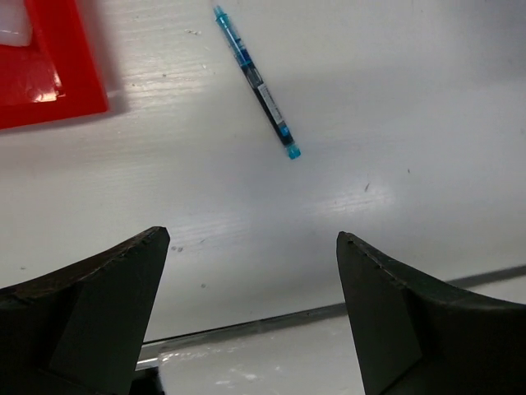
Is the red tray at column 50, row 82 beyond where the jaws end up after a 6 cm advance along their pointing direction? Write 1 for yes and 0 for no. 1
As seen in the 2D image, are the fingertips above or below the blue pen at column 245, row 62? below
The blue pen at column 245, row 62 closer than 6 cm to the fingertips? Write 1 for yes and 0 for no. 0
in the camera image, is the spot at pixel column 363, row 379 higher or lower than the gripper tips lower
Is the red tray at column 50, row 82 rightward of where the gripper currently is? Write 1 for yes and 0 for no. 0
